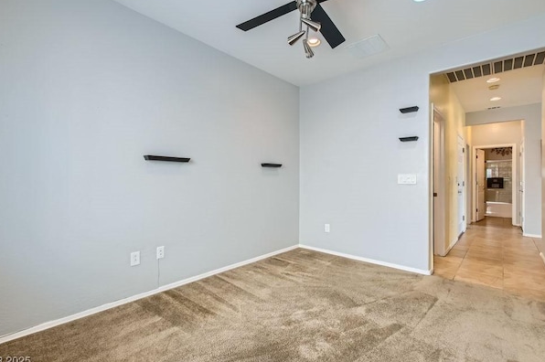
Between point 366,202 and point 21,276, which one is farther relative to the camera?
point 366,202

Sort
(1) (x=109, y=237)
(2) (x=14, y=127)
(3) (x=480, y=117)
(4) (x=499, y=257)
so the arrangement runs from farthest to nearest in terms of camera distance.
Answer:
(3) (x=480, y=117), (4) (x=499, y=257), (1) (x=109, y=237), (2) (x=14, y=127)

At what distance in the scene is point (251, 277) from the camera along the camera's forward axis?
292 cm

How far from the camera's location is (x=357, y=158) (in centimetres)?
358

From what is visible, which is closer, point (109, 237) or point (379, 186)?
point (109, 237)

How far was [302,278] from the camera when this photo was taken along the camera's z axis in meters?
2.90

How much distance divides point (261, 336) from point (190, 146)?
190cm

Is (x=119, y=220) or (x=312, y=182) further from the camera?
(x=312, y=182)

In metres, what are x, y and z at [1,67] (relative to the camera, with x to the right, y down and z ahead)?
(-1.81, -0.76, 1.72)

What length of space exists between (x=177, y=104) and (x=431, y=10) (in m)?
2.49

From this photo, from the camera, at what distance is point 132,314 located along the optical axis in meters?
2.12

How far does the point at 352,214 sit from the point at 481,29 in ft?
7.96

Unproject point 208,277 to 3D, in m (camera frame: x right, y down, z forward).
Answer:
(-0.70, 1.06, 2.89)

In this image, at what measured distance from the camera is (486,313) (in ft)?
7.12

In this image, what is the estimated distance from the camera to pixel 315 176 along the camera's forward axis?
4029 mm

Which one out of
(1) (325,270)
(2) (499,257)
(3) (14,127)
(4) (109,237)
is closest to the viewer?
(3) (14,127)

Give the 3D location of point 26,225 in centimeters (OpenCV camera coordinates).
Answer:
(-172, 31, 183)

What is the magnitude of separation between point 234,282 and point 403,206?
2171 millimetres

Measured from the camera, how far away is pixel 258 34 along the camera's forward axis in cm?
263

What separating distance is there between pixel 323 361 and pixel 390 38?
2.99 metres

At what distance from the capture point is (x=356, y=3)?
2.17m

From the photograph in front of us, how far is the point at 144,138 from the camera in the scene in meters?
2.41

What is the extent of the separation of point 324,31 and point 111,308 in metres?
2.89
